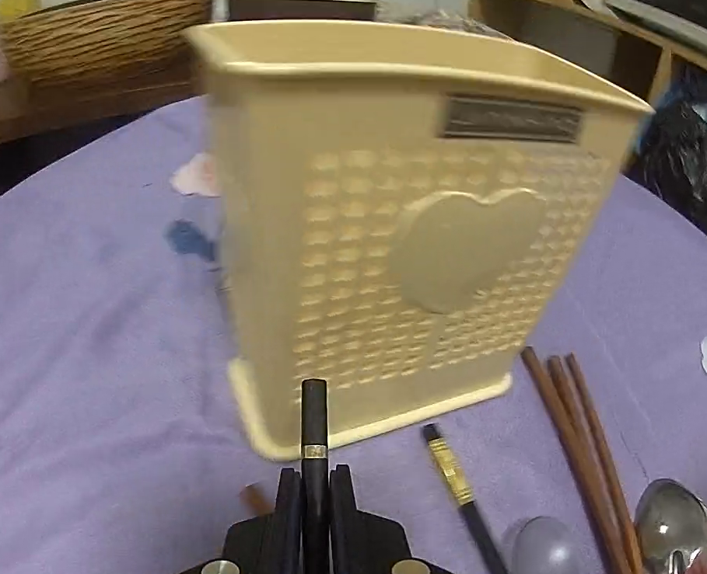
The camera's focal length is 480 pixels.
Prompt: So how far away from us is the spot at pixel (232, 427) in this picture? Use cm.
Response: Around 19.5 centimeters.

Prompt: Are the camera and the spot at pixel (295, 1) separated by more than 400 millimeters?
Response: yes

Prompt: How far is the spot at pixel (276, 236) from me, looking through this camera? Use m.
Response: 0.113 meters from the camera.

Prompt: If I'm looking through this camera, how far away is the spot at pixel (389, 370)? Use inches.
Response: 6.8 inches.

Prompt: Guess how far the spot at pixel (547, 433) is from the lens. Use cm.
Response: 21.5 centimeters, roughly.

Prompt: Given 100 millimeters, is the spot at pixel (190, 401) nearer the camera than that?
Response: no

